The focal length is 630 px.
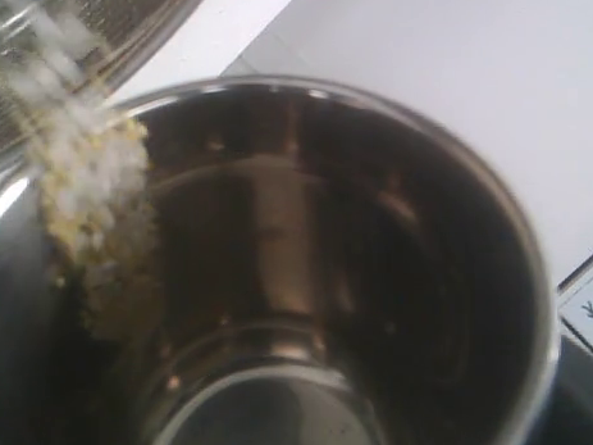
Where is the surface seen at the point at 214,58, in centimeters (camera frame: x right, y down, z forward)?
(-5.3, -10.7, 40.2)

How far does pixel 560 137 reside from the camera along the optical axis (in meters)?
0.843

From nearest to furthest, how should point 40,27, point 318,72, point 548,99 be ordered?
point 40,27
point 548,99
point 318,72

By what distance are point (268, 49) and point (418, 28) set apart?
0.221 meters

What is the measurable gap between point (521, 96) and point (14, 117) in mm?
779

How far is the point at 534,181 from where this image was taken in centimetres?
84.9

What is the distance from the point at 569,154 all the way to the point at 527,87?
0.103m

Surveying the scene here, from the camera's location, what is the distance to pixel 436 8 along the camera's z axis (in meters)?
0.877

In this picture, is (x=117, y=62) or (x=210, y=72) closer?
(x=117, y=62)

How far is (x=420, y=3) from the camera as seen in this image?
2.894ft

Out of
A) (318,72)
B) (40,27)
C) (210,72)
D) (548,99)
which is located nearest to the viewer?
(40,27)

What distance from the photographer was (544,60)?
0.847 m

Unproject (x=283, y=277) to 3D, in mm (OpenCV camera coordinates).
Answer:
(-2, 10, 122)

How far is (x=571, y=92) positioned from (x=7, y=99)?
80.0cm

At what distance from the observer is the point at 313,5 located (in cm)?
91.9

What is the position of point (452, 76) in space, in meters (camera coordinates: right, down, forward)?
(0.216, -0.202, 0.873)

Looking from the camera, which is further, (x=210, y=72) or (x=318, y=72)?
(x=318, y=72)

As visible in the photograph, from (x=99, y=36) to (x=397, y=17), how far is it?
2.480ft

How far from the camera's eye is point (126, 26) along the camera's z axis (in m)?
0.201

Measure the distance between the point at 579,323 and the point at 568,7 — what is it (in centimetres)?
41.2

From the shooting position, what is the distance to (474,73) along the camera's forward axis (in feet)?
2.842

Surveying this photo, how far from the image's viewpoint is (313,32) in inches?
36.16

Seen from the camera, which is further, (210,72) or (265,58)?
(265,58)
